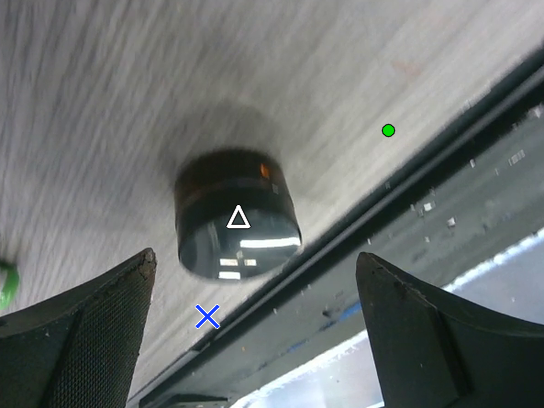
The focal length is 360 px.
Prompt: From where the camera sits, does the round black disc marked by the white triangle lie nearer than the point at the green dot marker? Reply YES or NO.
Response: YES

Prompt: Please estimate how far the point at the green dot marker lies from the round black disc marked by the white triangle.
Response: approx. 7.1 centimeters

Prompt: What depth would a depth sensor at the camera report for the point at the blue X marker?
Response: approx. 24.2 centimeters

